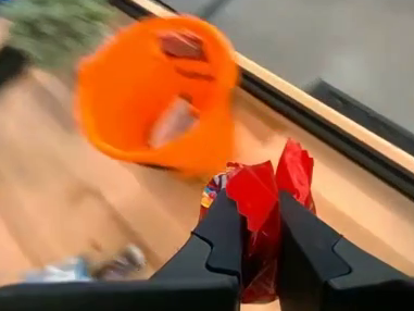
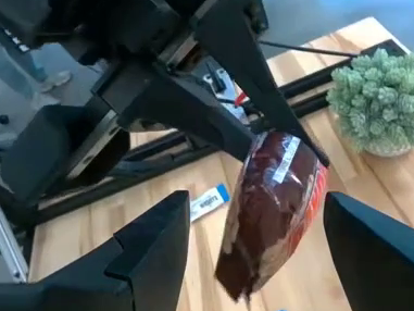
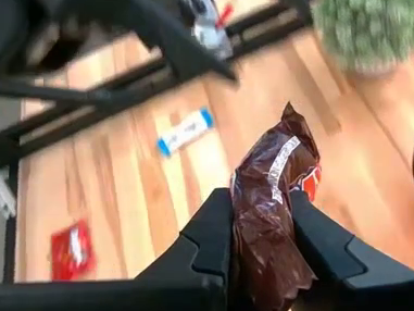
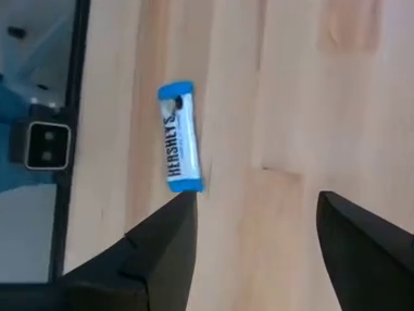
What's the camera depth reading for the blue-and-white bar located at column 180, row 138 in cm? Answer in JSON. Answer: {"value_cm": 30.4}
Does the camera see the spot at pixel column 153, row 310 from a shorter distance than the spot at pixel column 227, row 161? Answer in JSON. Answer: {"value": true}
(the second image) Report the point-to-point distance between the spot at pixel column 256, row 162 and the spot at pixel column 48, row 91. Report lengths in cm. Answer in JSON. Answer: {"value_cm": 266.4}
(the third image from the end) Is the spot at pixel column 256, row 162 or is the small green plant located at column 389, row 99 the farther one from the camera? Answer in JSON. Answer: {"value": "small green plant located at column 389, row 99"}
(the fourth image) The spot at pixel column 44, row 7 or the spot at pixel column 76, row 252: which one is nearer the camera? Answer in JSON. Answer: {"value": "spot at pixel column 76, row 252"}
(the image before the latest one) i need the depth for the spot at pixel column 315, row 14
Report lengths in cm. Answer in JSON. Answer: {"value_cm": 46.3}
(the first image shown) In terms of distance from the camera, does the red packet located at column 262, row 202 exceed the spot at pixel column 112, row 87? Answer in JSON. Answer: {"value": false}
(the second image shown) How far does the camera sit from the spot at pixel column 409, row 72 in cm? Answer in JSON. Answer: {"value_cm": 42.8}
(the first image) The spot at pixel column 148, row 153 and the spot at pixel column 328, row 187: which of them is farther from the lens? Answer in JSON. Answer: {"value": "spot at pixel column 328, row 187"}
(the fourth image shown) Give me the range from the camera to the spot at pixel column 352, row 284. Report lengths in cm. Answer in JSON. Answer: {"value_cm": 8.1}
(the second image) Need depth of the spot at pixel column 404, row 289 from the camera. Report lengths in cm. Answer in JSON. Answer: {"value_cm": 6.4}
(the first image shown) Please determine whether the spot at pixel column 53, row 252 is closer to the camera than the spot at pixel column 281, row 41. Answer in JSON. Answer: {"value": true}
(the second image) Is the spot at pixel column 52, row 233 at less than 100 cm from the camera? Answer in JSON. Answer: {"value": true}
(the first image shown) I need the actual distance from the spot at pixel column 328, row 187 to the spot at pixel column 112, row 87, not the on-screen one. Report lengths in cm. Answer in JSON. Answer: {"value_cm": 26.7}
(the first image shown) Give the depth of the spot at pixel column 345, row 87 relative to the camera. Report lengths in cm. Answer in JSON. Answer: {"value_cm": 134.1}
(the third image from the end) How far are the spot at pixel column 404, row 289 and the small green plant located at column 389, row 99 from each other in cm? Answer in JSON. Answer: {"value_cm": 41.2}
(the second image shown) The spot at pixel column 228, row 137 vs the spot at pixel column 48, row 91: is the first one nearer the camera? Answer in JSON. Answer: {"value": true}
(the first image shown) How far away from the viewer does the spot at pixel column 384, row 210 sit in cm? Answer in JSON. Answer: {"value_cm": 35.8}
